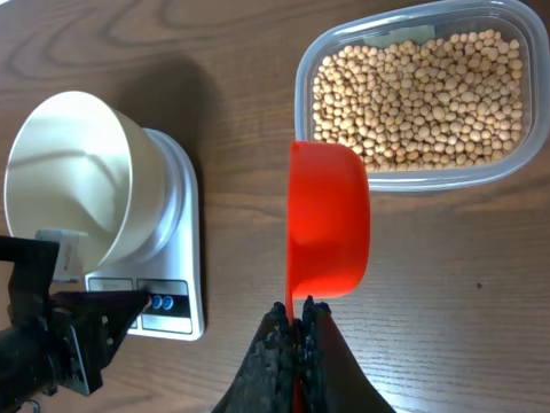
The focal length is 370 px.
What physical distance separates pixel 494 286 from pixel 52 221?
1.367 feet

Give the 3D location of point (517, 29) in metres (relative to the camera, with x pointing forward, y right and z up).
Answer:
(0.223, 0.150, 0.110)

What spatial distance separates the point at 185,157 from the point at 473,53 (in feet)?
0.893

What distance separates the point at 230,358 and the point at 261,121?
23.7 centimetres

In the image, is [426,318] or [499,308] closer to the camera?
[499,308]

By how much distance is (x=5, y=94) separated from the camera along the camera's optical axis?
1.814 ft

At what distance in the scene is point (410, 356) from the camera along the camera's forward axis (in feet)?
0.984

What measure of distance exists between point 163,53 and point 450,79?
1.045 feet

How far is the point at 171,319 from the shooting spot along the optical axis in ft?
1.258

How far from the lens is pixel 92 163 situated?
0.404 meters

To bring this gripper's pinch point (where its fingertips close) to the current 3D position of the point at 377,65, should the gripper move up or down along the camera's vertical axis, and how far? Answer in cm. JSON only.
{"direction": "up", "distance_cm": 13.7}

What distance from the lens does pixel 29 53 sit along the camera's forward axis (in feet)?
1.751

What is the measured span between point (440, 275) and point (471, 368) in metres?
0.073

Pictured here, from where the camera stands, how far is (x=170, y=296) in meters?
0.381

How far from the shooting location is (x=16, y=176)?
0.373 metres

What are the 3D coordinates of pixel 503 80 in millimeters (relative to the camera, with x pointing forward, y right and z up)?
(233, 147, 81)

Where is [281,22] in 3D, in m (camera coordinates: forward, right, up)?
(0.364, 0.006, 0.181)

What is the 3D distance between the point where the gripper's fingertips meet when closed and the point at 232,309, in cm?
28.9

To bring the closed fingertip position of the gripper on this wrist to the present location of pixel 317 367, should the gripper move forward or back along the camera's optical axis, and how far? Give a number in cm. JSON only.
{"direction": "back", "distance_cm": 3.1}

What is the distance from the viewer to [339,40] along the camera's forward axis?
0.871 ft

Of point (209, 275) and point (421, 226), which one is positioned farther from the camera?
point (209, 275)

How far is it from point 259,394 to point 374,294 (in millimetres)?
272

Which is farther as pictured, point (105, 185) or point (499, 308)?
point (105, 185)

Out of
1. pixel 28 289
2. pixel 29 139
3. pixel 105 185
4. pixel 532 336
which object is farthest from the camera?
pixel 105 185

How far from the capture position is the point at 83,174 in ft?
1.340

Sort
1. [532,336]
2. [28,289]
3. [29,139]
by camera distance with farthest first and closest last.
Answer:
[29,139] → [28,289] → [532,336]

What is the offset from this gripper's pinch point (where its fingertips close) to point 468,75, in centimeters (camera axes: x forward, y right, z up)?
(14.7, 12.6, 12.2)
